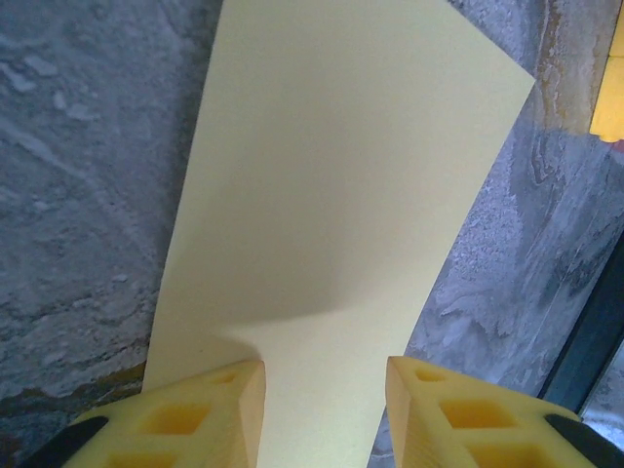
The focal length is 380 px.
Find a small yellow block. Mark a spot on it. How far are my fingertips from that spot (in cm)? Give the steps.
Where the fingertips would meet: pixel (322, 378), depth ≈ 9.3 cm
Small yellow block: pixel (607, 122), depth ≈ 18.6 cm
Forward = object depth − fingertip depth = 18.6 − 9.3 = 9.3 cm
Right of the fingertips ≈ 14.2 cm
Down from the fingertips ≈ -9.0 cm
Straight-line distance = √(forward² + right² + down²) = √(9.3² + 14.2² + (-9.0)²) = 19.2 cm
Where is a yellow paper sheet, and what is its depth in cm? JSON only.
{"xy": [356, 117], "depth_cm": 8.2}
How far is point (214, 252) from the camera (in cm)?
7.1
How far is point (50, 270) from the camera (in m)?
0.054
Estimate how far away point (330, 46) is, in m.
0.070
